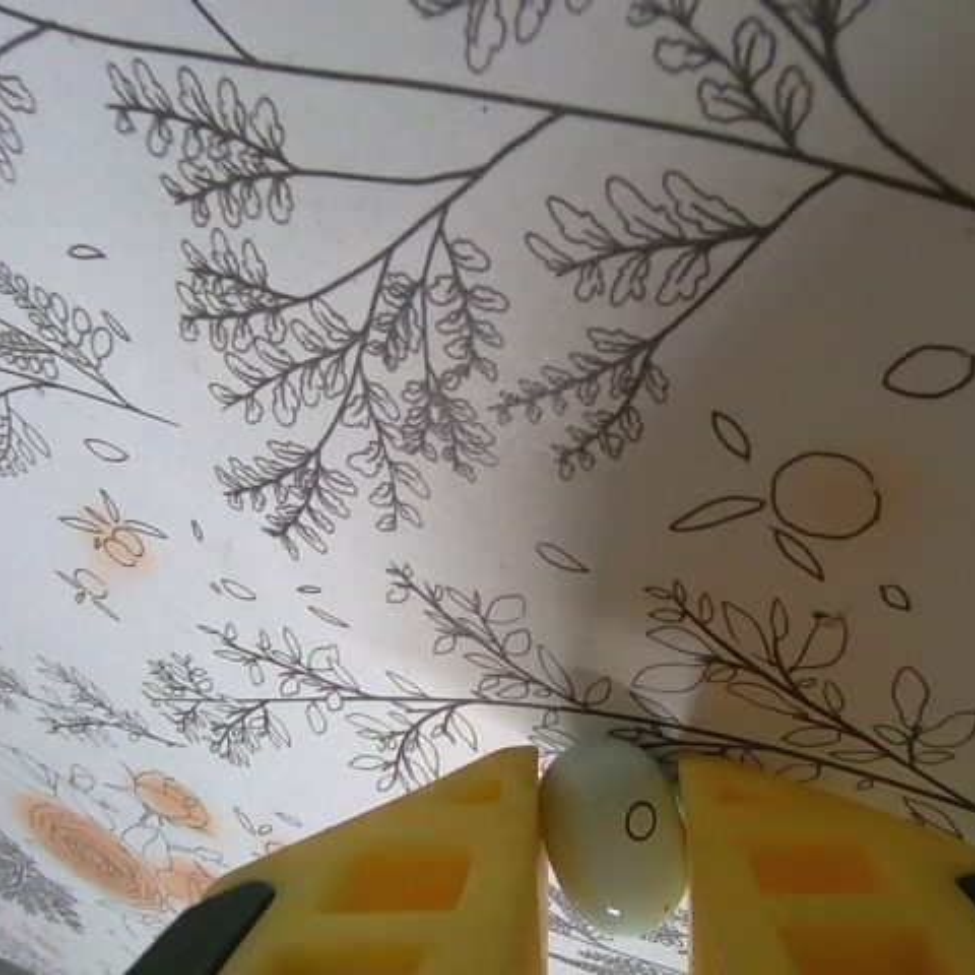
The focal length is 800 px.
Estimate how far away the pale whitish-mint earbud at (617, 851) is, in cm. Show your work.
Physical size ≈ 2.1 cm
Opposite edges: (592, 740), (637, 934)
Apparent size = √((637 − 592)² + (934 − 740)²) = 199 px
Distance = focal length × physical size / apparent size = 800 × 2.1 / 199 = 8.4 cm
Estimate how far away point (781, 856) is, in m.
0.07
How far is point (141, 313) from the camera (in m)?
0.08
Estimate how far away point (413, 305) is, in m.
0.07
